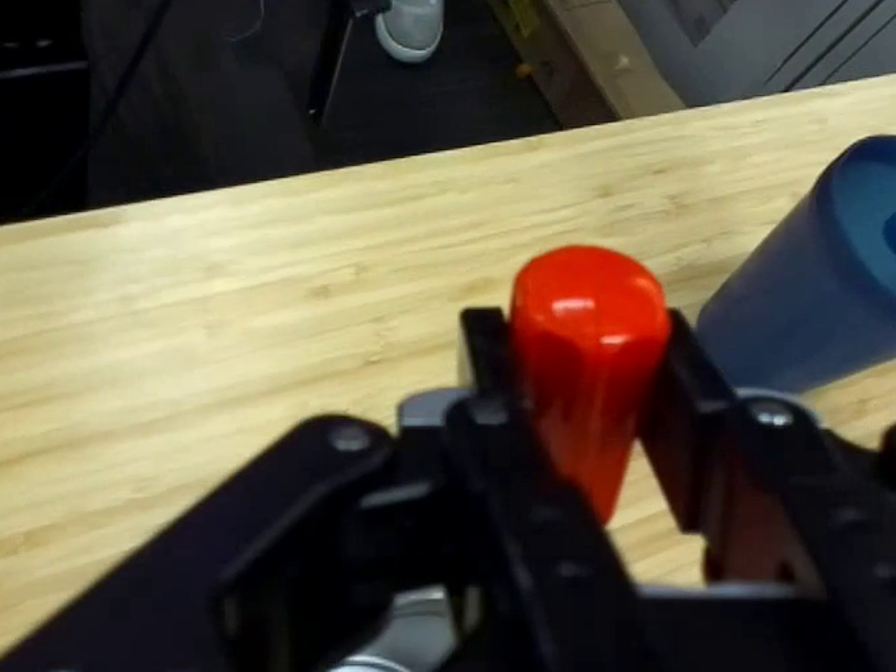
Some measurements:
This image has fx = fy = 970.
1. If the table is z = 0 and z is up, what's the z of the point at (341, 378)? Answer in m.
Approx. 0.000 m.
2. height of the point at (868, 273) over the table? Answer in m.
Approx. 0.111 m.
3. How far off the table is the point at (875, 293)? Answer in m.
Approx. 0.106 m.
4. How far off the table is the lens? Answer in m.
Approx. 0.358 m.
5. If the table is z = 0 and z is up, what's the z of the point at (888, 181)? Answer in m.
Approx. 0.107 m.
